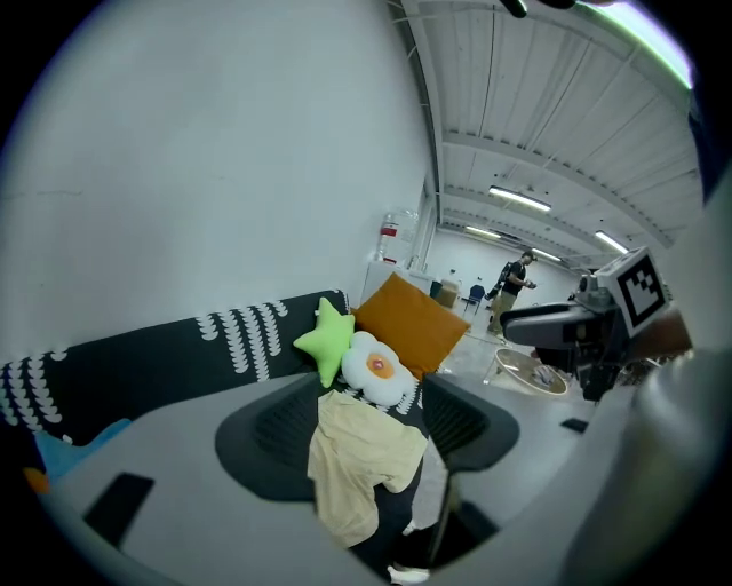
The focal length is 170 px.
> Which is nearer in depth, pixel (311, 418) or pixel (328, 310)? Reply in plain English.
Pixel (311, 418), by the look of it.
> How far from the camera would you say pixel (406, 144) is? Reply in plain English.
Pixel (406, 144) sits about 50 in away.
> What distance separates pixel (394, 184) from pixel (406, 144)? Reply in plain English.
roughly 18 in
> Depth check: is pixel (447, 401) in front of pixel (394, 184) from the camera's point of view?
Yes
